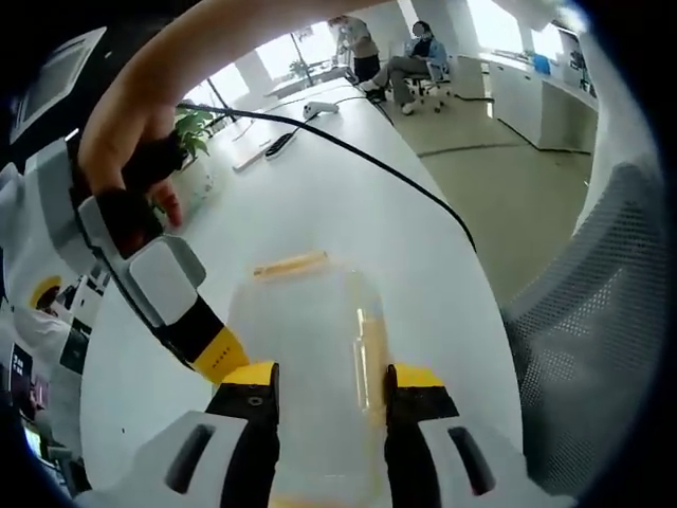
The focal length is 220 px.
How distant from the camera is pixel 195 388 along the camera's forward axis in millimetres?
206

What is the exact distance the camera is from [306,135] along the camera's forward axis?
52.7cm

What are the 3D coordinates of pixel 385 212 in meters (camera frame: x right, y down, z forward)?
(0.063, -0.063, 0.270)

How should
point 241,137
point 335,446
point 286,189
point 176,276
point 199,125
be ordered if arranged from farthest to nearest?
point 241,137 > point 199,125 > point 286,189 > point 335,446 > point 176,276

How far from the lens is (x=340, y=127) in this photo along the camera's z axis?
0.493 m

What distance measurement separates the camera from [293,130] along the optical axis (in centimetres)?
59.5

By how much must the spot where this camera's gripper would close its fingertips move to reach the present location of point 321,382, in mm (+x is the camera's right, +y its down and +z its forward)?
(-9, 49, 42)

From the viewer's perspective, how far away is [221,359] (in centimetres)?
9.0

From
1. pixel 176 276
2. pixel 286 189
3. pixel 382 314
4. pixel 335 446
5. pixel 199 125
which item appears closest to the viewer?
pixel 176 276

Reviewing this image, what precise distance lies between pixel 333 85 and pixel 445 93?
8.940 feet

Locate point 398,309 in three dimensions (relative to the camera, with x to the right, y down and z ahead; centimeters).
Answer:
(5.8, 4.3, 19.5)

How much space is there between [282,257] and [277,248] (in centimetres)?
2.3

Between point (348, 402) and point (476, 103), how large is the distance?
3.648 metres

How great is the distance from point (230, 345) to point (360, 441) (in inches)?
5.05

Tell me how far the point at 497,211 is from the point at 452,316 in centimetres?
135.3

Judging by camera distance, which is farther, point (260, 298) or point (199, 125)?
point (199, 125)

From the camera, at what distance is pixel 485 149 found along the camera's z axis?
144.8cm

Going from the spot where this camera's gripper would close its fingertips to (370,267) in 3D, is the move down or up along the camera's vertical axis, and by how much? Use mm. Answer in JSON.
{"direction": "up", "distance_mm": 45}

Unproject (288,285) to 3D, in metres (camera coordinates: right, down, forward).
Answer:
(-0.052, 0.025, 0.245)

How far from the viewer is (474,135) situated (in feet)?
5.258

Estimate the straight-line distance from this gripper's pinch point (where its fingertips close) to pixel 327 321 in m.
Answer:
0.076

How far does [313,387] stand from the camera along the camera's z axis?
165 mm

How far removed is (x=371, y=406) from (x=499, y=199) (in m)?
1.546

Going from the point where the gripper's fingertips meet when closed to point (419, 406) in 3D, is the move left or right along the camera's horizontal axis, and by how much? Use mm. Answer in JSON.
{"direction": "right", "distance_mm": 35}

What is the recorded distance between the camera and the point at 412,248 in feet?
0.746

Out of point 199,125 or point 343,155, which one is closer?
point 343,155

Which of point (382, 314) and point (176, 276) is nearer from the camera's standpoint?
point (176, 276)
